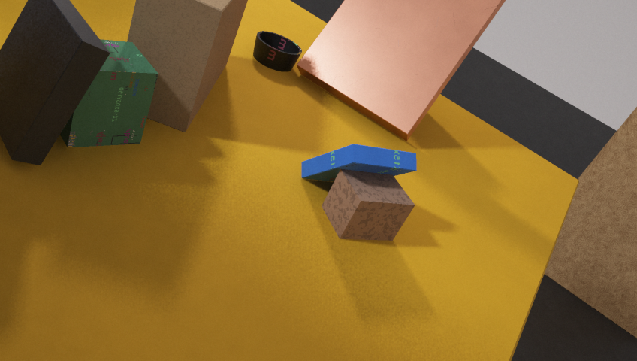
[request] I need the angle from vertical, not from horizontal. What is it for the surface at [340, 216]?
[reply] approximately 0 degrees
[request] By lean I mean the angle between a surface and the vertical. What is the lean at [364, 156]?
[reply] approximately 47 degrees
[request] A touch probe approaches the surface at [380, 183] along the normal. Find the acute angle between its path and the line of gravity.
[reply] approximately 0 degrees
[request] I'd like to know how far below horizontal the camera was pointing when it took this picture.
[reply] approximately 30 degrees
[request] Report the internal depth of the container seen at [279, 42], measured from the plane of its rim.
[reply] approximately 0.020 metres
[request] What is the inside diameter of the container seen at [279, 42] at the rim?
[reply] approximately 0.049 metres
